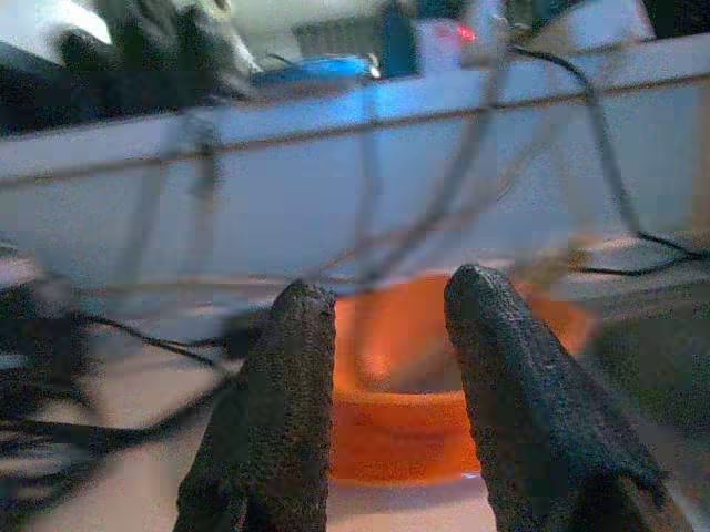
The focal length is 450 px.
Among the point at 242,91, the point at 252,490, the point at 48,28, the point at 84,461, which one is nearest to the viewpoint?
the point at 252,490

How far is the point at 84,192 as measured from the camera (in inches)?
17.07

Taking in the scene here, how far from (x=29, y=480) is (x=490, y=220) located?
17.03 inches

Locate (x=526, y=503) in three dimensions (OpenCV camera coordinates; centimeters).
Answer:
(2.3, 3.3, 6.2)

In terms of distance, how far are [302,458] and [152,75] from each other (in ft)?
1.647

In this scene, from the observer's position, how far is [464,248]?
478 mm

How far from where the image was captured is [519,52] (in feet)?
1.390

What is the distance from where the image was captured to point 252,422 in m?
0.062

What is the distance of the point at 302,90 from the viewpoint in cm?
40.4

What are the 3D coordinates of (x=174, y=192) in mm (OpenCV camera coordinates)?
(-179, -76, 435)

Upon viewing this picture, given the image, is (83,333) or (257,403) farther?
(83,333)

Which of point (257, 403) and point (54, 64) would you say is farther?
point (54, 64)

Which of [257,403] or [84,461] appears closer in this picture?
[257,403]

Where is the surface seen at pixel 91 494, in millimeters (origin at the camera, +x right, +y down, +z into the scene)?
(-162, 136, 270)

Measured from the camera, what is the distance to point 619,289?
1.523 feet

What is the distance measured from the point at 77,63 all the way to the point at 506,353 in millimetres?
557

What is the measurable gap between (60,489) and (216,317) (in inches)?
8.31

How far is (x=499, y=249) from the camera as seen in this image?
482 millimetres

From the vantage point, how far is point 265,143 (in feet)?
1.415

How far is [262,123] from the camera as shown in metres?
0.422

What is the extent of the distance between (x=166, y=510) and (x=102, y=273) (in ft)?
0.931

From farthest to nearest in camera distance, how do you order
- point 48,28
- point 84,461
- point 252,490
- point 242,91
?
point 48,28 → point 242,91 → point 84,461 → point 252,490

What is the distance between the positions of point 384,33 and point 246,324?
0.339 metres
